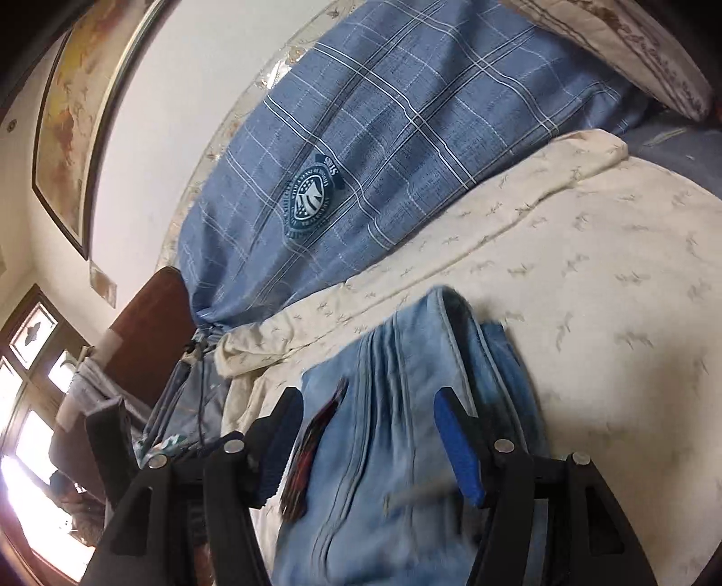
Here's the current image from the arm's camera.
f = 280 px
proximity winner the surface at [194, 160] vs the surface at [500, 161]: the surface at [500, 161]
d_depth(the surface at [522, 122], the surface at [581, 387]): 138 millimetres
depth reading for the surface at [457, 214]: 353 millimetres
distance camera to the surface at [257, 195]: 522 millimetres
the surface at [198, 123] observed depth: 638 millimetres
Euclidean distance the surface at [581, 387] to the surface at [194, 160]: 1137 millimetres
